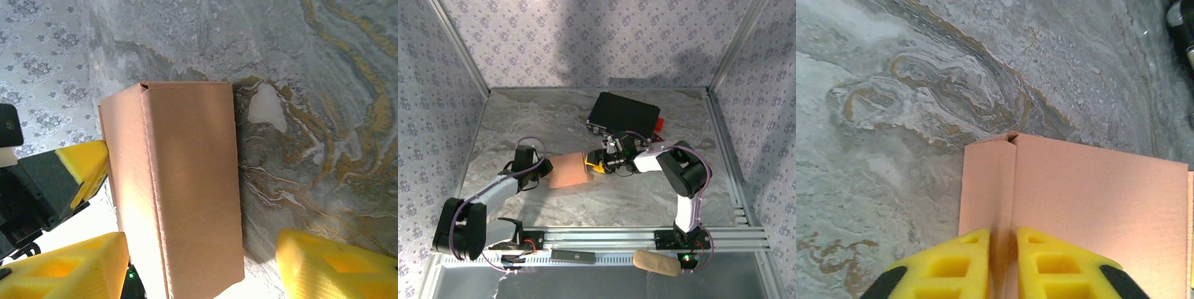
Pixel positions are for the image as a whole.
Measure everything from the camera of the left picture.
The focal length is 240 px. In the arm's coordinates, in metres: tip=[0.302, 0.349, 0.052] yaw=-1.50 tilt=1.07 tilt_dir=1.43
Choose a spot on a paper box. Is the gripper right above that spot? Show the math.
Paper box: pixel (186, 186)
Where the gripper would land: (269, 217)
Error right in the image ≈ -0.014 m
Error up in the image ≈ 0.017 m
Image right, in the arm's axes = (cos(yaw), sin(yaw)) = (cos(-1.50), sin(-1.50)) = (0.071, -0.997)
Image up, in the arm's axes = (-sin(yaw), cos(yaw)) = (0.997, 0.071)
Move = error right * image right + error up * image up = -0.014 * (0.071, -0.997) + 0.017 * (0.997, 0.071) = (0.016, 0.015) m
Goal = tip + move = (0.302, 0.349) + (0.016, 0.015) = (0.318, 0.364) m
Distance to move = sqrt(0.016^2 + 0.015^2) = 0.022 m
Lined up (within 0.02 m)? 0.022 >= 0.02, so no
